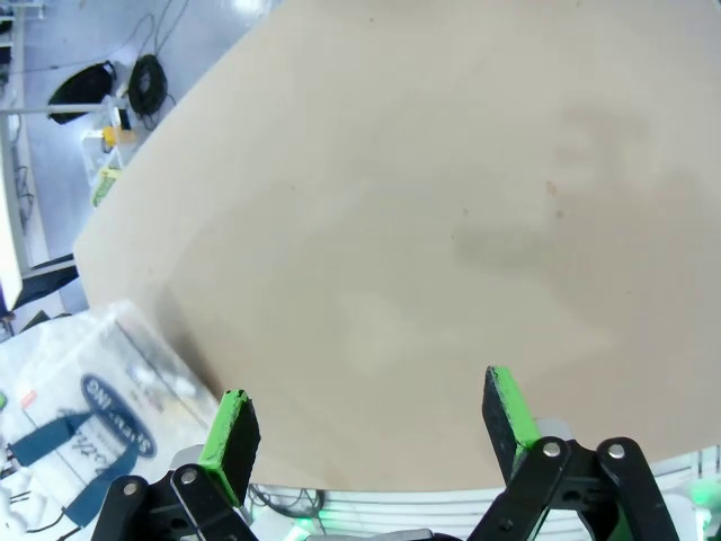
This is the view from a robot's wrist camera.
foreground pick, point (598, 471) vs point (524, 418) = point (598, 471)
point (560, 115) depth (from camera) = 240 millimeters
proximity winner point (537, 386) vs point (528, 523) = point (528, 523)
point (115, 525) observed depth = 69 millimeters
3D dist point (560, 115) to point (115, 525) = 309 millimeters
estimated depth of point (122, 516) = 72 millimeters
